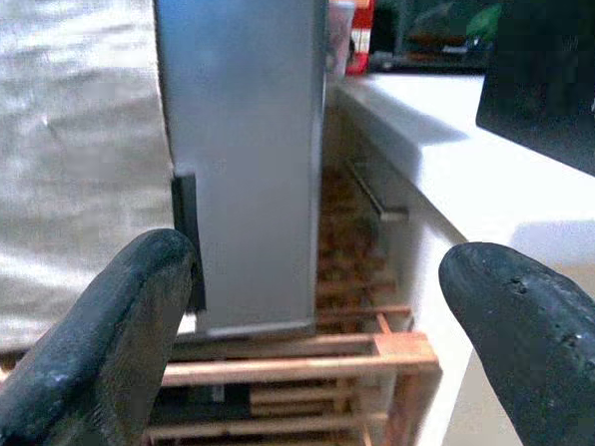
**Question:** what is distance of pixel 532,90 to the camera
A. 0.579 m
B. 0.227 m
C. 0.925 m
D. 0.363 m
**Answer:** D

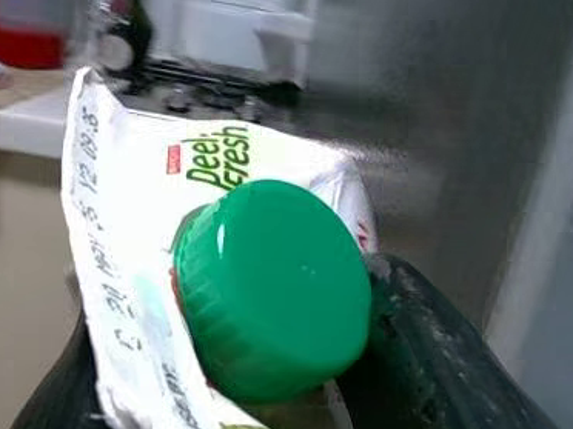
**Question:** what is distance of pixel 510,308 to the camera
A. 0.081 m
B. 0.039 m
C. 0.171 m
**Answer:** C

